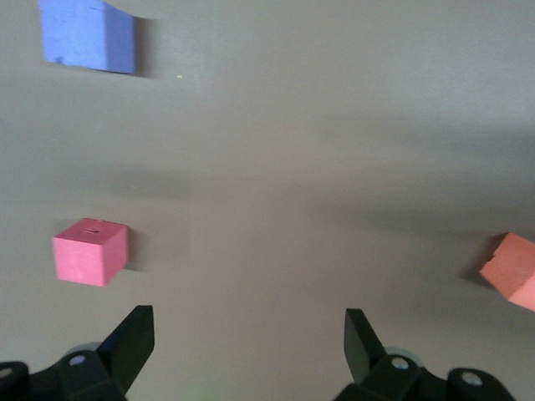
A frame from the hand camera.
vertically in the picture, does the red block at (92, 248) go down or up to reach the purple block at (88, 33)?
Up.
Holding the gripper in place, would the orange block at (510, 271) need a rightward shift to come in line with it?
No.
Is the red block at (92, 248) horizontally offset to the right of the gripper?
No.
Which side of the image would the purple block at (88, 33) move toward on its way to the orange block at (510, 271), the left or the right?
Right.
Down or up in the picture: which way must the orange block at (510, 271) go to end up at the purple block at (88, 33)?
Up.
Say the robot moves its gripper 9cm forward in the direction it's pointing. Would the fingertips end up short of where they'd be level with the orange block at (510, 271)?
Yes.
